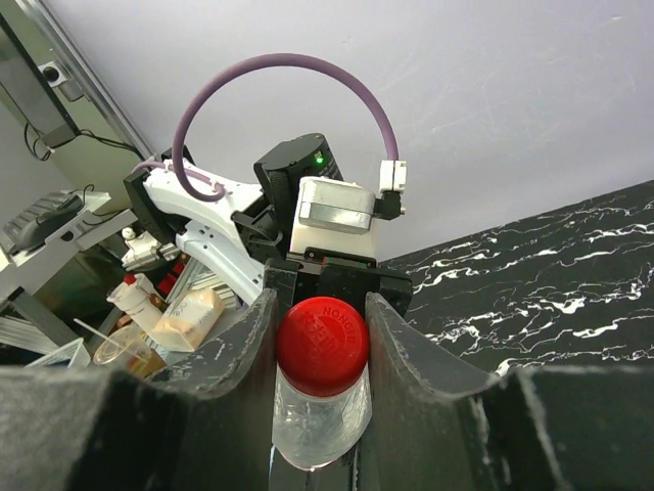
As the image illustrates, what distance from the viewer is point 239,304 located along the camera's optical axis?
3.070 ft

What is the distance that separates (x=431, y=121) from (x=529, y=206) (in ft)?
0.830

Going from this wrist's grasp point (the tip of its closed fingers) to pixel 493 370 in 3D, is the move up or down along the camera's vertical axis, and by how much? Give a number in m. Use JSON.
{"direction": "down", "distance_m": 0.144}

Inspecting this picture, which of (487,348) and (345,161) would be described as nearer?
(487,348)

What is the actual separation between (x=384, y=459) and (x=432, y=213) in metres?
0.754

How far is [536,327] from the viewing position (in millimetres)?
562

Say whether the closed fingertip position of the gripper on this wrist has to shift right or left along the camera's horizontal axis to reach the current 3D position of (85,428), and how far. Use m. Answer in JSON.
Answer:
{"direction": "left", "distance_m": 0.021}

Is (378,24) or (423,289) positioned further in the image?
(423,289)

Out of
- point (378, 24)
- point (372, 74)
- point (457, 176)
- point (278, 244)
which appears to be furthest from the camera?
point (457, 176)

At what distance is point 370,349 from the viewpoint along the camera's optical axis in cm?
12.8

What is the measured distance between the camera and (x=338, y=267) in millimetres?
265

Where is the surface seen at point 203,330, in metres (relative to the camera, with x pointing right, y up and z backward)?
(-0.281, -0.179, -0.883)

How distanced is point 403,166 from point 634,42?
2.070ft

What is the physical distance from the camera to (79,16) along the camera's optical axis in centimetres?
67.3

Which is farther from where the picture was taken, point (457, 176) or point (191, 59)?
point (457, 176)

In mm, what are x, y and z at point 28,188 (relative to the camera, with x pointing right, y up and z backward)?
(-1406, 283, -1836)

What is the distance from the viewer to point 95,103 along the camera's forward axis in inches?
28.35

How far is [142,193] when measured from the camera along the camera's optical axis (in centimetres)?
50.8

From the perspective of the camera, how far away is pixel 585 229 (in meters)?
0.670

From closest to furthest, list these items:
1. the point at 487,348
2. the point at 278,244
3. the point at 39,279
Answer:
the point at 278,244 < the point at 487,348 < the point at 39,279

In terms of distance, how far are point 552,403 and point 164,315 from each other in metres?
0.941

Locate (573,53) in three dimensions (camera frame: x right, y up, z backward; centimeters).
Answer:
(38.9, 31.4, -63.4)

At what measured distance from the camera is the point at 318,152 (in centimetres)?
30.0

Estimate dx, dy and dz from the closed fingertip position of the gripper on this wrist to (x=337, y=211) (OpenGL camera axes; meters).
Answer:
(0.006, 0.041, -0.081)

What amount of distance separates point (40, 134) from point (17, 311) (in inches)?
63.59

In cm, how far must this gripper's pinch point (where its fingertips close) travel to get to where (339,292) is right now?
12.6

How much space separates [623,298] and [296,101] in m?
0.597
